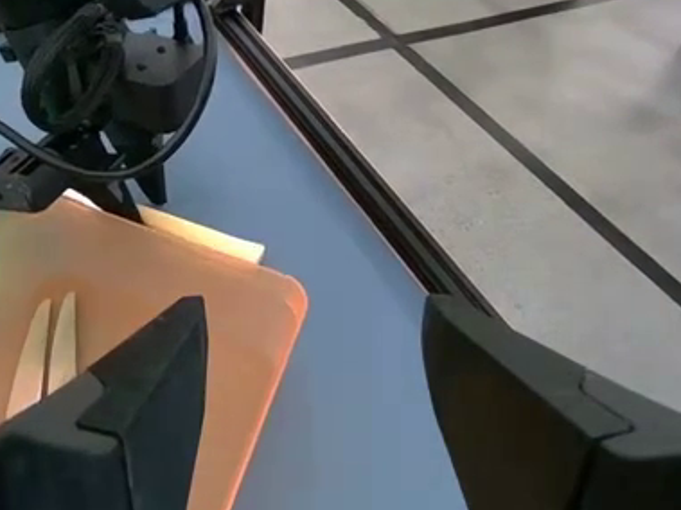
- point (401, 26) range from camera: 241.2 centimetres.
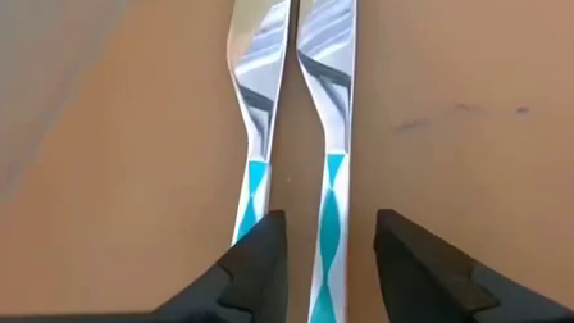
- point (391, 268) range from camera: 9.0 centimetres.
